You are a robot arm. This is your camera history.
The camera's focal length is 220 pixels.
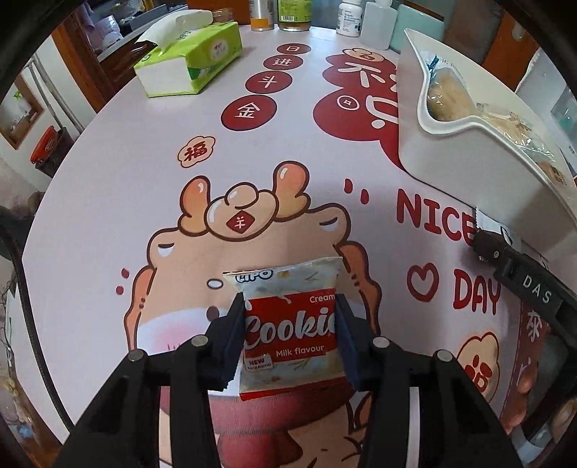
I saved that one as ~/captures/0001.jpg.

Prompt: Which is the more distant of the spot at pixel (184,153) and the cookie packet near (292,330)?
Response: the spot at pixel (184,153)

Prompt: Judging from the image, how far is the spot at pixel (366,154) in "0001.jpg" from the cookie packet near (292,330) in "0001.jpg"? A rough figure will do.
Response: around 6 inches

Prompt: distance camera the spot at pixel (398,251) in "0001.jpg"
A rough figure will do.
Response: around 6 inches

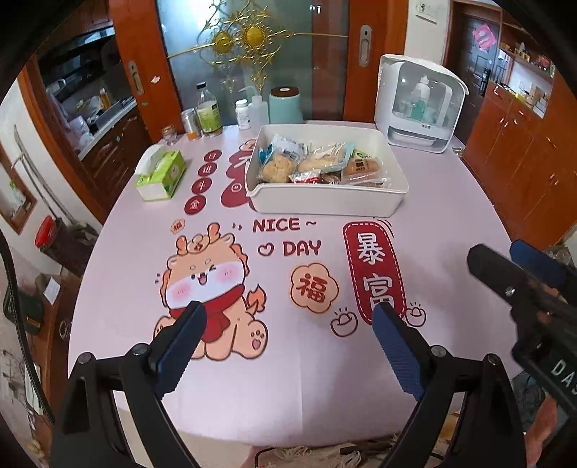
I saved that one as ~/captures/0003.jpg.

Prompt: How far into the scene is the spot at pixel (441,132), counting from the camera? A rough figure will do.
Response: around 20 inches

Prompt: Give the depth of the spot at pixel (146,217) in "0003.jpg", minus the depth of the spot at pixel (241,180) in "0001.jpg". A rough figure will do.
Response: 12 inches

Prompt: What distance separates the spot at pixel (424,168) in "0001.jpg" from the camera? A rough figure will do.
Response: around 6 inches

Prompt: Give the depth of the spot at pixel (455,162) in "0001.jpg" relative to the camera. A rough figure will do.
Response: around 5 inches

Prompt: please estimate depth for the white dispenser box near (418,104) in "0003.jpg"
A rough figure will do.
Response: around 19 inches

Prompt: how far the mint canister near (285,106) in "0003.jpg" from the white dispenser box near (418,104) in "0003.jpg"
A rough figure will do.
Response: around 16 inches

